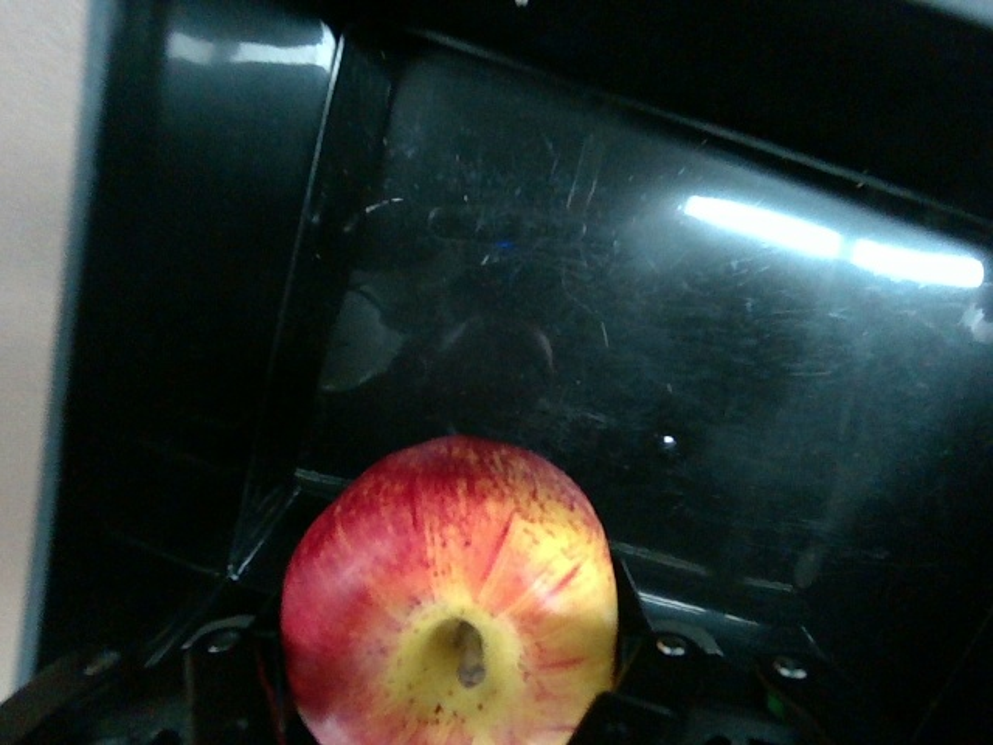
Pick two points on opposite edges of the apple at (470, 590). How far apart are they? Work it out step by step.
Physical size: about 6.5 cm
Edges: (284, 590), (615, 590)
Size in pixels = 615 - 284 = 331 px
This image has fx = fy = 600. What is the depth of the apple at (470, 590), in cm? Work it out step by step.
Distance = focal length * physical size / size in pixels = 600 * 6.5 / 331 = 11.8 cm
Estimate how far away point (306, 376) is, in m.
0.224
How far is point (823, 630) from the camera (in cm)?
24.3
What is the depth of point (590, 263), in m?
0.210
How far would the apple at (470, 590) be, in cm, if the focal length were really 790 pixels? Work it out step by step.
Distance = focal length * physical size / size in pixels = 790 * 6.5 / 331 = 15.5 cm
